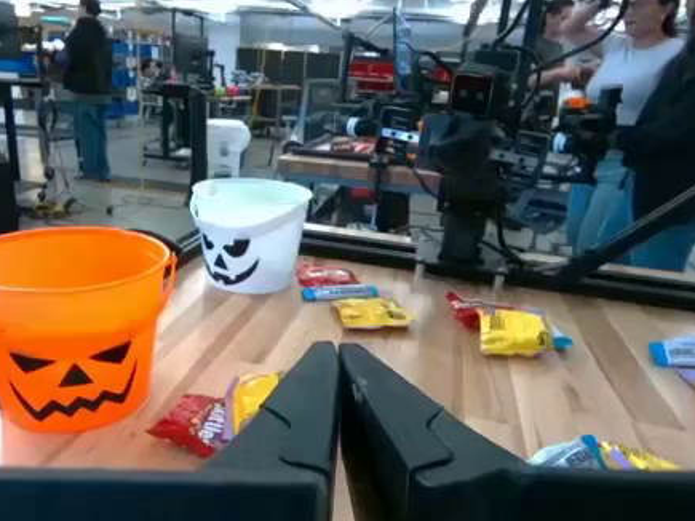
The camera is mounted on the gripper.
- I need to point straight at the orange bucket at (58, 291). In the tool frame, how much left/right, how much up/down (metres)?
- 0.154 meters to the left, 0.059 meters down.
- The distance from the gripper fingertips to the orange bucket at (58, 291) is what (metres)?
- 0.255 meters.
